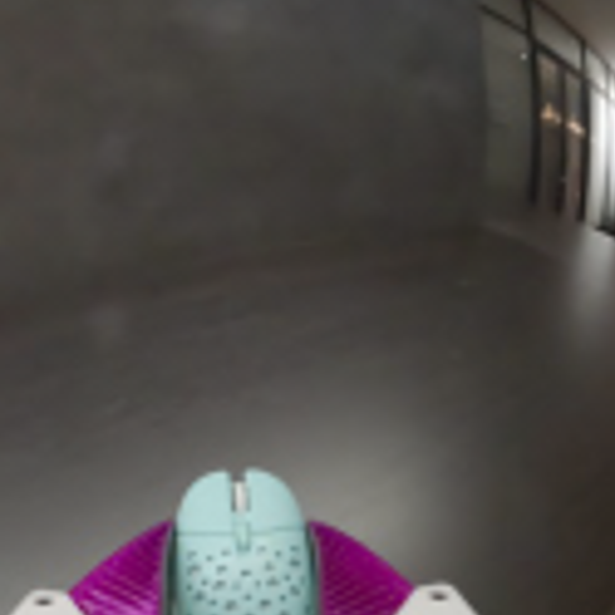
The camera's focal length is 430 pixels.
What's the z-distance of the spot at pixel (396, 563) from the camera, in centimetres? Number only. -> 19.5
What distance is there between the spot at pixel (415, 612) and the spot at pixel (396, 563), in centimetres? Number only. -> 12.8
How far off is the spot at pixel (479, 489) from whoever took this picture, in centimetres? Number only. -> 24.2
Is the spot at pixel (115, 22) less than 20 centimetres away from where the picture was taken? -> Nope.
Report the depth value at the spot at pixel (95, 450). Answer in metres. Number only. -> 0.259
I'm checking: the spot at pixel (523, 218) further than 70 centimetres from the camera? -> Yep.
